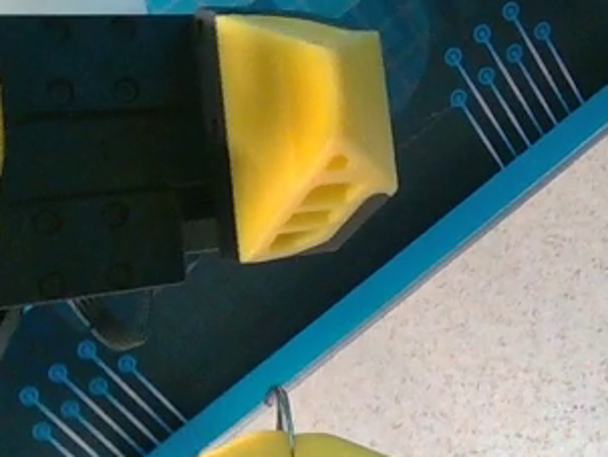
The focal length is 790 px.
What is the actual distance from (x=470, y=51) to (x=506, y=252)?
0.209 metres

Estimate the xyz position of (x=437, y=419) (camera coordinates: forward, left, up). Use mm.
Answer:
(622, -103, -148)

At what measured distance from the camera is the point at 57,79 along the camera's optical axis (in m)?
0.182

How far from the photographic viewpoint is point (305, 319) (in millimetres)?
838

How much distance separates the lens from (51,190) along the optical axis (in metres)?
0.182

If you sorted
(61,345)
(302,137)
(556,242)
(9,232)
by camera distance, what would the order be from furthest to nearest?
(61,345)
(556,242)
(9,232)
(302,137)

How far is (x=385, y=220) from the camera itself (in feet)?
2.704

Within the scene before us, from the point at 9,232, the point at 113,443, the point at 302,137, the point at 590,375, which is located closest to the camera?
the point at 302,137

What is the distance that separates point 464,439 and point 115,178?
465 mm

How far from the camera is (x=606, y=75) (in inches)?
32.88

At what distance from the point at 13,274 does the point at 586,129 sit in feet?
2.397

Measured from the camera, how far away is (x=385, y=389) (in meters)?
0.681

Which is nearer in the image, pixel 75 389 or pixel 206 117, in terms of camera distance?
pixel 206 117

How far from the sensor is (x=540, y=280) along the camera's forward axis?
0.669 metres

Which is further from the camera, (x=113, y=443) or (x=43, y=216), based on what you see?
(x=113, y=443)

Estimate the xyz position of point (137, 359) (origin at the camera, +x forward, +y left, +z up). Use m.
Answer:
(0.799, 0.168, -0.131)

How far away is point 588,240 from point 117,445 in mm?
509

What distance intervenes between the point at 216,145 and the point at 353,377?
551 mm

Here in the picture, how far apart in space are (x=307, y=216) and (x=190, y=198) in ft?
0.159

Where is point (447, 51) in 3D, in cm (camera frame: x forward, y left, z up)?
(77.7, -14.3, 17.6)

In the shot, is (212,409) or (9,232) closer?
(9,232)

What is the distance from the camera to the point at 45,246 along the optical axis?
18.0 cm

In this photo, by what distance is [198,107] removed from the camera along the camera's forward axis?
199 mm
